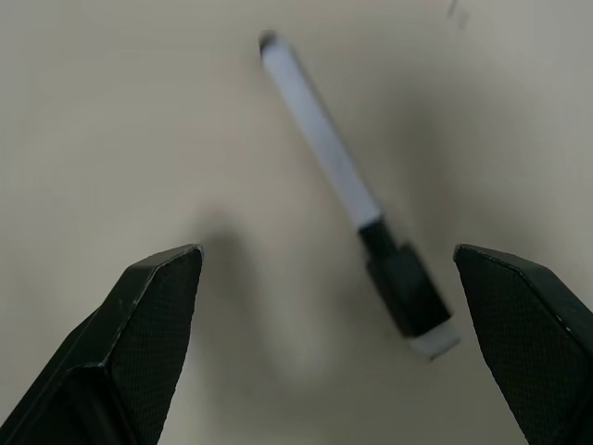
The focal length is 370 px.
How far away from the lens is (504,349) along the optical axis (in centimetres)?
7.8

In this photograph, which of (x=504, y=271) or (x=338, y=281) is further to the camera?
(x=338, y=281)

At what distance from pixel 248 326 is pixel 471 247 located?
0.065 meters

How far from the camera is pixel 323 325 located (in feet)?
0.362

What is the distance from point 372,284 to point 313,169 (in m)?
0.041

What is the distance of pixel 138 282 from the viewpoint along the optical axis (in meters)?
0.070

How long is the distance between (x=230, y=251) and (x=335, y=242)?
0.108 feet

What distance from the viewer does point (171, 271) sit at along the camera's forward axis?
0.080 meters

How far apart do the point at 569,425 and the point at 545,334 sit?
0.048ft

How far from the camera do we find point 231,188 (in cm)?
11.8

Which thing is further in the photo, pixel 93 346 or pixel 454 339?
pixel 454 339

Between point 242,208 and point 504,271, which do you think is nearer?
point 504,271

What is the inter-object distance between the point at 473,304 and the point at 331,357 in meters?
0.043

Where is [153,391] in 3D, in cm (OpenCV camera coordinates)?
(-2.7, 3.1, 6.8)

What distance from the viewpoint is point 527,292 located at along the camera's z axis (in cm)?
7.0

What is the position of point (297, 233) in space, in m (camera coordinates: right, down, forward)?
(0.000, 0.003, 0.116)

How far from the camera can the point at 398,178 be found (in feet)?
0.394

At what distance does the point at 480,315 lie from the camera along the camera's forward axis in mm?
89

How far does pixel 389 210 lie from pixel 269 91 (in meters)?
0.057

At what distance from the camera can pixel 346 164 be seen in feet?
0.391

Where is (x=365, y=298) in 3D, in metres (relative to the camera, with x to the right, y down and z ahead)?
(0.021, 0.023, 0.113)
